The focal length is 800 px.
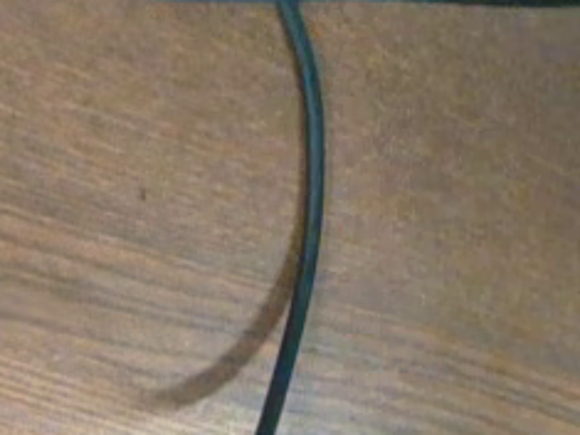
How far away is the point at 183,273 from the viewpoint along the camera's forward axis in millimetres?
236

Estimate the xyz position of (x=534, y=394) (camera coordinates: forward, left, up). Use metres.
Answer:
(0.283, -0.086, -0.063)

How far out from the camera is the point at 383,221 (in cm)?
25.7

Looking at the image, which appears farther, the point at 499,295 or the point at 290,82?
the point at 499,295

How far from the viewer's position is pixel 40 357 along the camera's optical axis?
0.734 feet

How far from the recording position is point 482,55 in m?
0.26

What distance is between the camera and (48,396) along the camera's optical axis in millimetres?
225

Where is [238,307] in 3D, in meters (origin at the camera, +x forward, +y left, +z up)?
(0.243, 0.016, -0.028)

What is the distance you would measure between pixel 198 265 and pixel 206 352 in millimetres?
26

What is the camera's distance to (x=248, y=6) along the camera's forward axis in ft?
0.78

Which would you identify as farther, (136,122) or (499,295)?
(499,295)

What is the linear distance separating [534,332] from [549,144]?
6.5 centimetres

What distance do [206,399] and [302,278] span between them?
4.7 cm

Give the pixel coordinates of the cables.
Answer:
(314, 194)

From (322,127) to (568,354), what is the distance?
0.12 meters

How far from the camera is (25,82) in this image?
8.53 inches

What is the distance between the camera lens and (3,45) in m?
0.21

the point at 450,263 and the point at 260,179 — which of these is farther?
the point at 450,263
